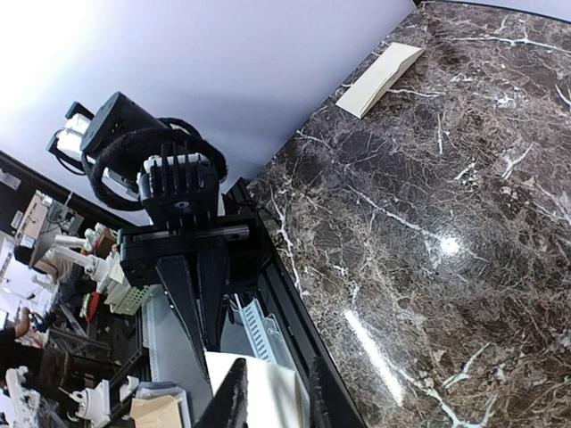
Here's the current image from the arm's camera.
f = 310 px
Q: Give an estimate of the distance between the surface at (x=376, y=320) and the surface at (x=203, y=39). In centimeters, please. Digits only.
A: 63
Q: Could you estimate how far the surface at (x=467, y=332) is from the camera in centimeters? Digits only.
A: 28
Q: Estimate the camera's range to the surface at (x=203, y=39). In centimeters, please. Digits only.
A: 58
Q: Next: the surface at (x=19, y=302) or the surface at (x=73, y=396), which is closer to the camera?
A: surface at (x=73, y=396)
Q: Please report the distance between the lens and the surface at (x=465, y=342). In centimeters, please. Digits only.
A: 28
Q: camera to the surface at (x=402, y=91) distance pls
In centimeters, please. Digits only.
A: 53
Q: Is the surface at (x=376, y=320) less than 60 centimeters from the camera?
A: Yep
